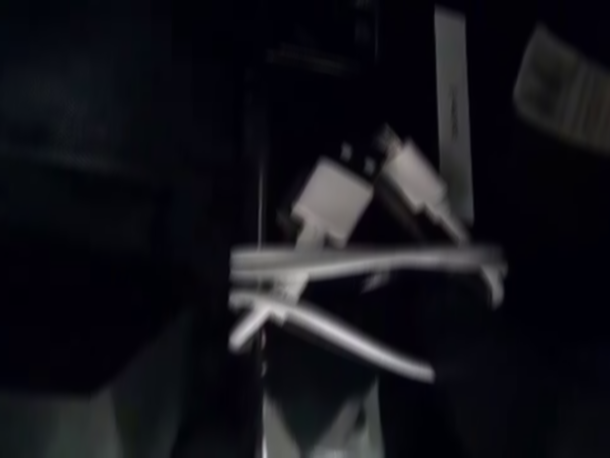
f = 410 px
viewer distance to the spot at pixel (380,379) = 111 mm
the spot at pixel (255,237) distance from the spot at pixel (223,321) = 22 mm
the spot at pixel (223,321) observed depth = 96 mm
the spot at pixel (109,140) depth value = 84 mm
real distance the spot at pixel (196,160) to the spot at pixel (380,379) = 74 mm
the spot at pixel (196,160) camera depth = 95 mm
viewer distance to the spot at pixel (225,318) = 96 mm
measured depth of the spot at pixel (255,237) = 102 mm
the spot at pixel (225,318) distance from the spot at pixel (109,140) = 47 mm
